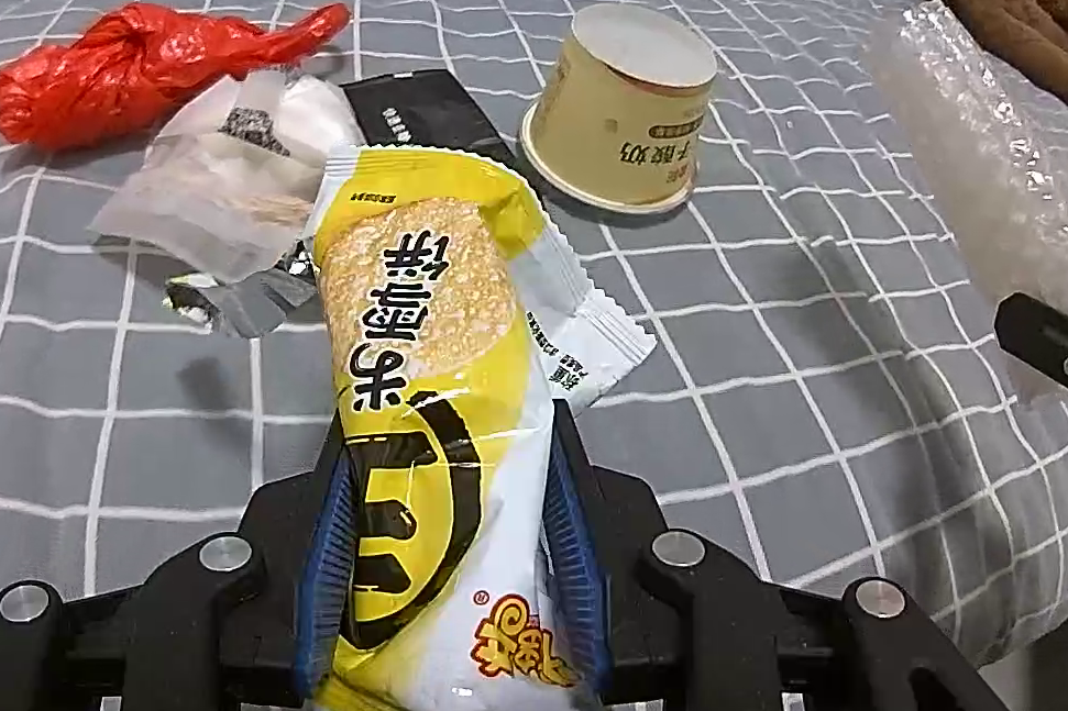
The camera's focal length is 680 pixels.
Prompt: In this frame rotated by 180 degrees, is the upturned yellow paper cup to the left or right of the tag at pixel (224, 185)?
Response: left

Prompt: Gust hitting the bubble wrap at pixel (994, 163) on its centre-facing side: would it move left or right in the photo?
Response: right

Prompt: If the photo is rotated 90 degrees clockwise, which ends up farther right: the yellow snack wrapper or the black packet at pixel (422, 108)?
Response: the black packet

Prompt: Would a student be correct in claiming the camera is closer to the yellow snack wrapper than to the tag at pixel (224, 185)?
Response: yes

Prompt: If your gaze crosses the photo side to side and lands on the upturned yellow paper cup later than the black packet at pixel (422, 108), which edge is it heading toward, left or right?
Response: right

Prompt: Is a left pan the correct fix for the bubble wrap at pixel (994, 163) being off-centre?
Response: no

